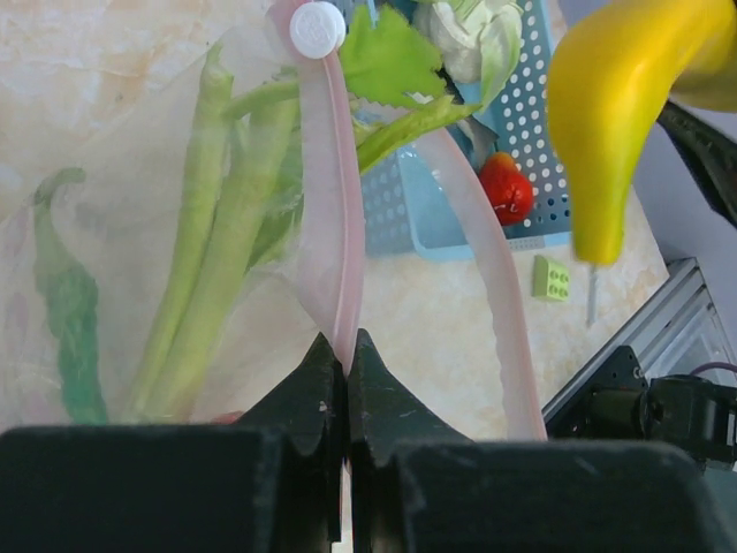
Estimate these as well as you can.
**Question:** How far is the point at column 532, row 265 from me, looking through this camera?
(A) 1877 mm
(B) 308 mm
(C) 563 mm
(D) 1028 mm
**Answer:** (C) 563 mm

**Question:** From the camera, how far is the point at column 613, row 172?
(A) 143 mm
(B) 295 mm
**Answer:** (A) 143 mm

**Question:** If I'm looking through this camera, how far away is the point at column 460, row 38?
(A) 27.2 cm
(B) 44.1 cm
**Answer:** (B) 44.1 cm

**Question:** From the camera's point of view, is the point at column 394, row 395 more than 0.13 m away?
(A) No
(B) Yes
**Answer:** (A) No

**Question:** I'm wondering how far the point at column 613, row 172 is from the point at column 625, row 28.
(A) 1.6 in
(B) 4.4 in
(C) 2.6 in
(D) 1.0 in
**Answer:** (A) 1.6 in

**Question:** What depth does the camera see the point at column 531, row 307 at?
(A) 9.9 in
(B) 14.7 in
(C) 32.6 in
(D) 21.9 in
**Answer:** (D) 21.9 in

